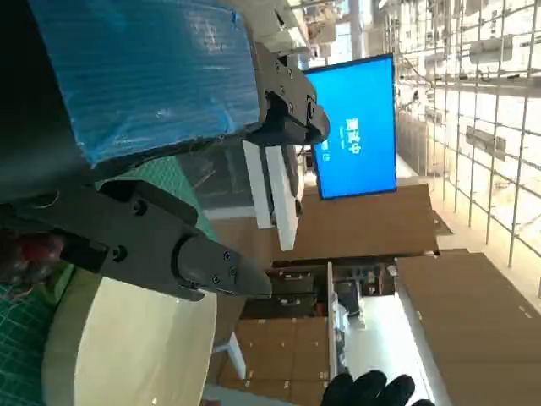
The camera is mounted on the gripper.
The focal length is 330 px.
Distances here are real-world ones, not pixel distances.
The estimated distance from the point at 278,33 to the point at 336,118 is 247 cm.
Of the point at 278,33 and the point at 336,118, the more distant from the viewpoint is the point at 278,33.
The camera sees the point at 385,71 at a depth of 123 cm.
